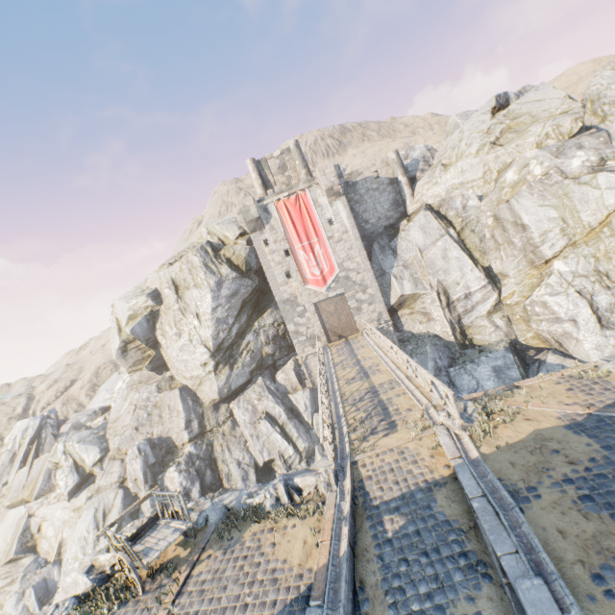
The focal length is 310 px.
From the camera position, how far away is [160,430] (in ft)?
92.7

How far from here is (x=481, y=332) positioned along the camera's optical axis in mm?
24094

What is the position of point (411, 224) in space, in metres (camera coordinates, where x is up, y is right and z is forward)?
(7.59, 9.52, 28.08)

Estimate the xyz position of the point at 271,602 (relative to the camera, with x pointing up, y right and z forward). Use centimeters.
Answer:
(-633, -77, 661)

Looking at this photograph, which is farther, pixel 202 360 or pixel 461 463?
pixel 202 360

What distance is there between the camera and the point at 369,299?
27.8 metres

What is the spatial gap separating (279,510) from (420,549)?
4032 millimetres

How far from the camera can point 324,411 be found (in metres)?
12.4

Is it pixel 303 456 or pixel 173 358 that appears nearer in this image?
pixel 303 456

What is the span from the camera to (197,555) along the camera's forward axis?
8656mm

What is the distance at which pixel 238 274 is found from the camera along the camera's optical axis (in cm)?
2892

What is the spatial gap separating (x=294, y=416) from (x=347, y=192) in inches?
848

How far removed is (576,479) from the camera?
22.0 ft

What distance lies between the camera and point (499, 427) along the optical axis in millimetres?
9203

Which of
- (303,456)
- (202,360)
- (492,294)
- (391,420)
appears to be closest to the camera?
(391,420)

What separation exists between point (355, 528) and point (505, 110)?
3301 cm

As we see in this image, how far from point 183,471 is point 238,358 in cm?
1008

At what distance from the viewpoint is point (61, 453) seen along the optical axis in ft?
92.1

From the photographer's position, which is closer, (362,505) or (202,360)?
(362,505)

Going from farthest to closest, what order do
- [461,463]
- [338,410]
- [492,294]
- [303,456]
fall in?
1. [303,456]
2. [492,294]
3. [338,410]
4. [461,463]

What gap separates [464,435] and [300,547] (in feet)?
18.4

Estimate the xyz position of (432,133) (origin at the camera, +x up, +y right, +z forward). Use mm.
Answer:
(35148, 25272, 61969)

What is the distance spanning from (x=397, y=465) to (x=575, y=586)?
15.5ft
